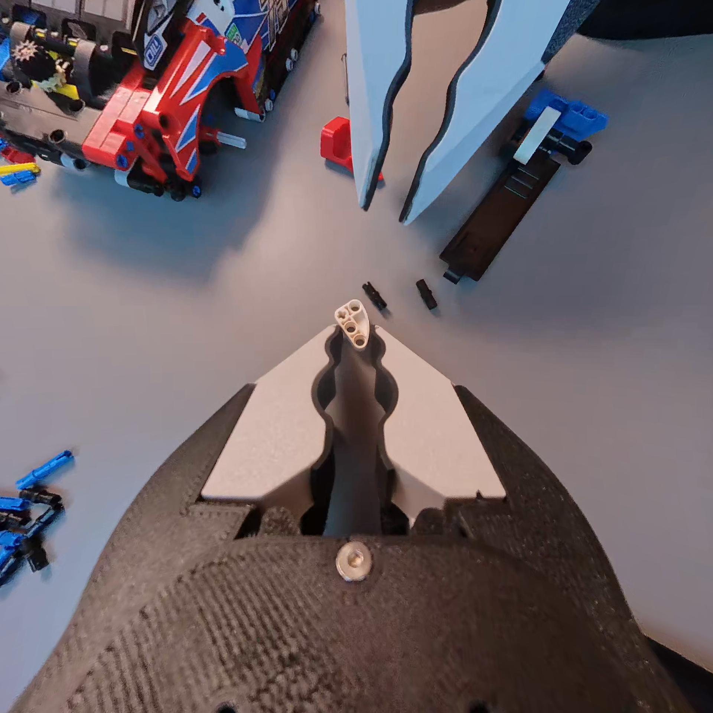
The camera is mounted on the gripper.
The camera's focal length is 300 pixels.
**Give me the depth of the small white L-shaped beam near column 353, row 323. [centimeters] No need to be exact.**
About 15 cm

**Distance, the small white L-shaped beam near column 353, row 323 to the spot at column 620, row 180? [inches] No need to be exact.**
About 7 in

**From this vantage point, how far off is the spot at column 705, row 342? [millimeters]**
About 151 mm

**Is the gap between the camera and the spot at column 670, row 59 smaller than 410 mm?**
Yep

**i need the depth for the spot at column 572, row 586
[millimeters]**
About 51 mm

